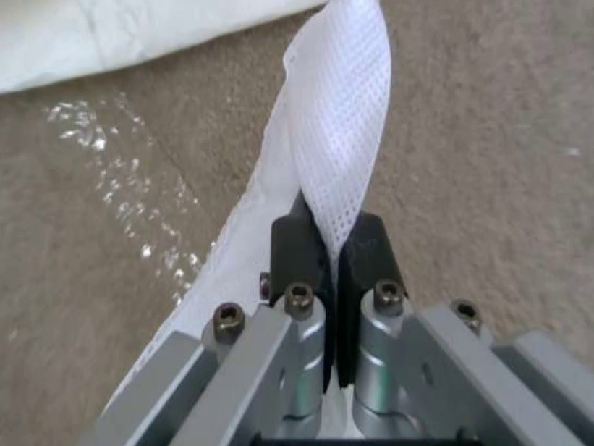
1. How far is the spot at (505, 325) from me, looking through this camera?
214mm
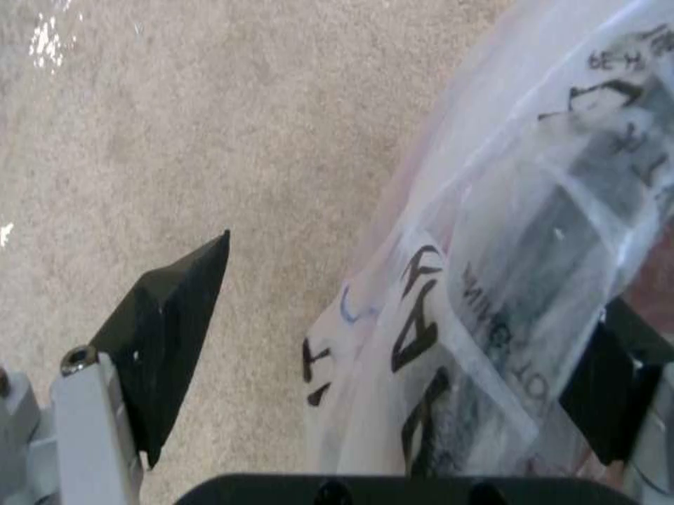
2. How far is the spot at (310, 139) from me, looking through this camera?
332mm
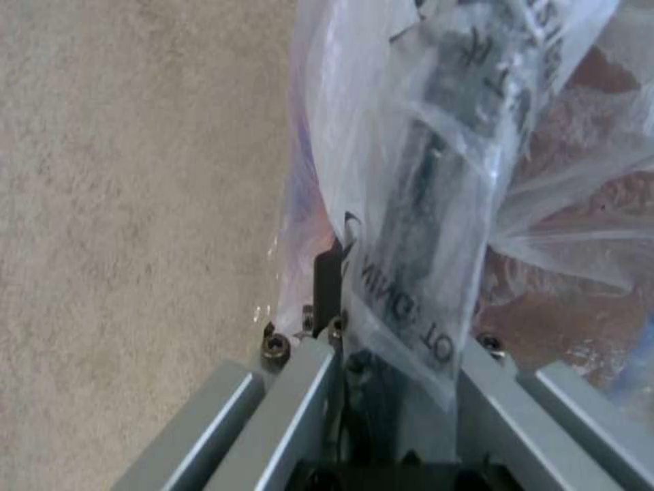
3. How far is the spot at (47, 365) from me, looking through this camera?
432mm
